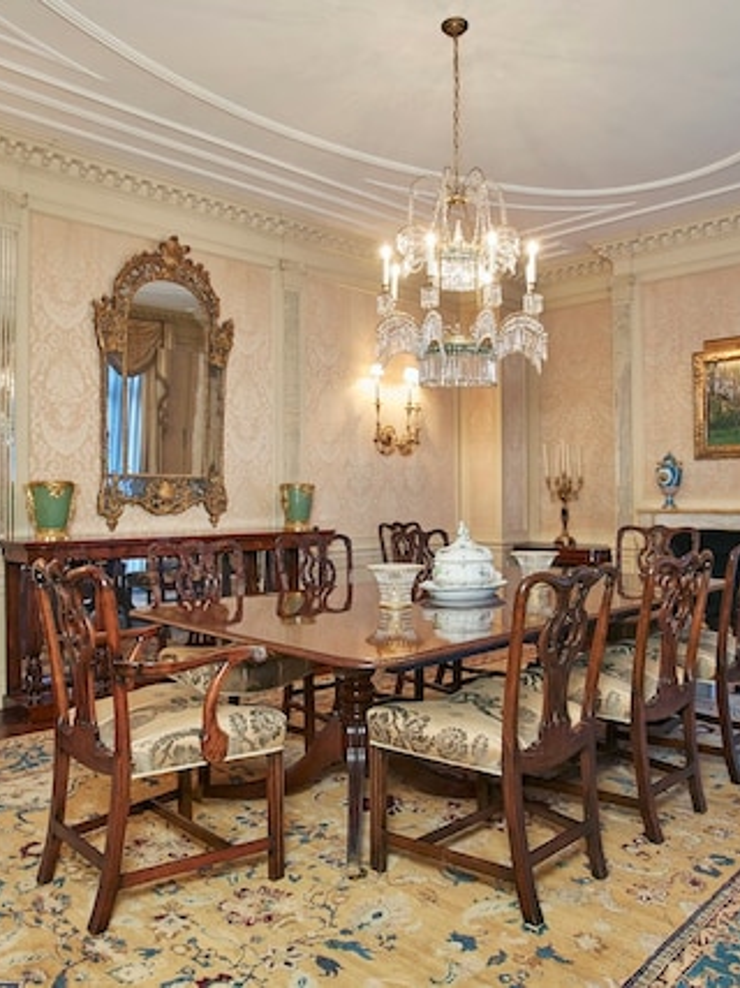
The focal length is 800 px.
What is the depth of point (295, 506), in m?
5.658
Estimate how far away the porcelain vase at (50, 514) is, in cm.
439.5
